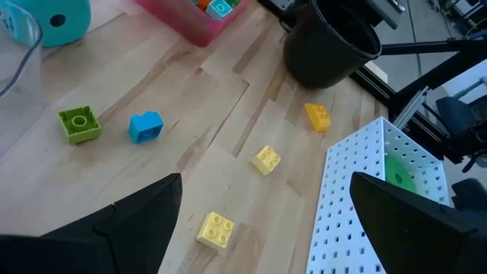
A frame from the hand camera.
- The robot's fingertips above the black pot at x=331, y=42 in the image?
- no
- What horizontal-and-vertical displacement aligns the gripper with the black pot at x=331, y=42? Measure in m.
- right: 0.139 m / up: 0.069 m
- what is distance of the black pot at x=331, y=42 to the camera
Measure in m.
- about 0.430 m
